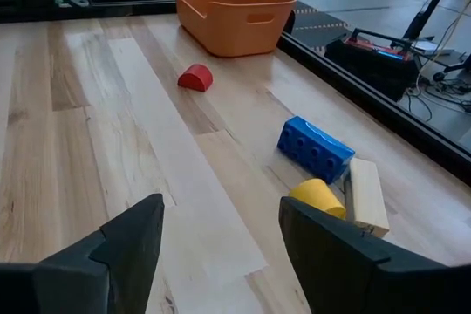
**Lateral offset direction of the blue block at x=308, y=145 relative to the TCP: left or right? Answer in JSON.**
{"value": "right"}

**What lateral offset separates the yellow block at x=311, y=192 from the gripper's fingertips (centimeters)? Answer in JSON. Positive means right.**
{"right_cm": 8.0}

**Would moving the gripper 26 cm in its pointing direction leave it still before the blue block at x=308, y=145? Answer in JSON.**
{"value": false}

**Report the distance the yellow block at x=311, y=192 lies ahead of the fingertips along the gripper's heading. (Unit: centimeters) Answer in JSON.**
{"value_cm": 10.6}

